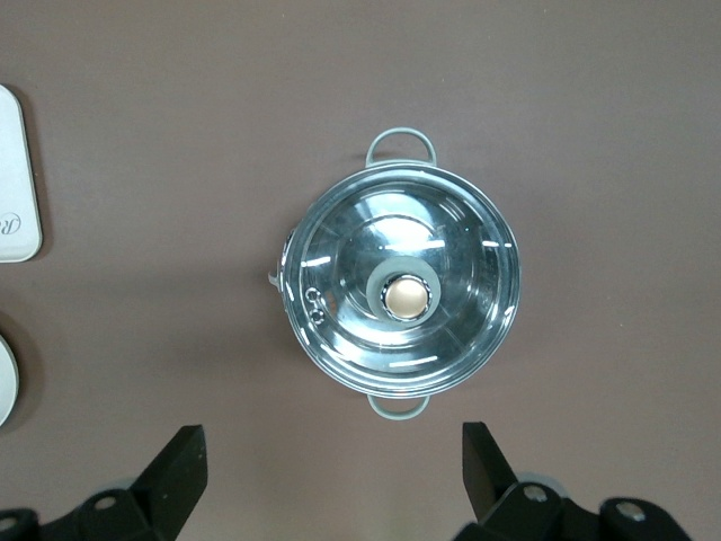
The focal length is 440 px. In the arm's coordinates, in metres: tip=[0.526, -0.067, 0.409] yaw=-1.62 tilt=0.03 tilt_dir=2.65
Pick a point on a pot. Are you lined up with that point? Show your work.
Pot: at (397, 281)
Spot straight below the gripper: (355, 276)
Error right in the image ≈ 0.040 m
Error up in the image ≈ 0.017 m
Image right, in the arm's axes = (cos(yaw), sin(yaw)) = (cos(-1.62), sin(-1.62)) = (-0.049, -0.999)
Image up, in the arm's axes = (-sin(yaw), cos(yaw)) = (0.999, -0.049)
Move = error right × image right + error up × image up = 0.040 × (-0.049, -0.999) + 0.017 × (0.999, -0.049) = (0.015, -0.041) m
Target = tip + move = (0.526, -0.067) + (0.015, -0.041) = (0.541, -0.108) m
Length of the move = √(0.015² + (-0.041)²) = 0.044 m
Lined up (within 0.02 m)? 0.044 ≥ 0.02, so no
